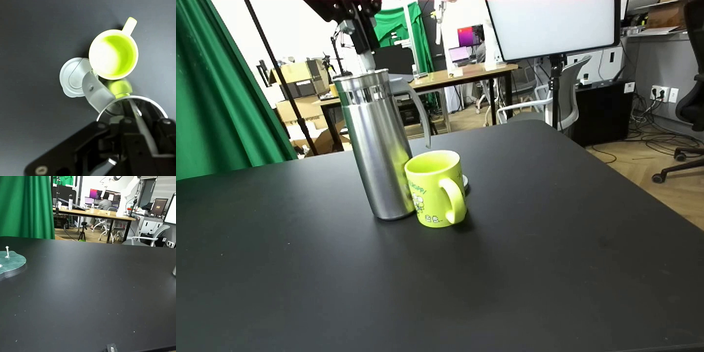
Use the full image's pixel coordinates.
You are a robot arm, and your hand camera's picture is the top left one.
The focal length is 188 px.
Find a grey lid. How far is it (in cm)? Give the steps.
Location: (75, 77)
Opposite edges: (68, 96), (79, 57)
Size in the image = √((79 − 68)² + (96 − 57)²) = 41 px
True size ≈ 9.1 cm
Distance = focal length × true size / size in the image = 188 × 9.1 / 41 = 41.7 cm
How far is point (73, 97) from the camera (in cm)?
43.3
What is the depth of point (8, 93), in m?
0.436
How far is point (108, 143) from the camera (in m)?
0.121
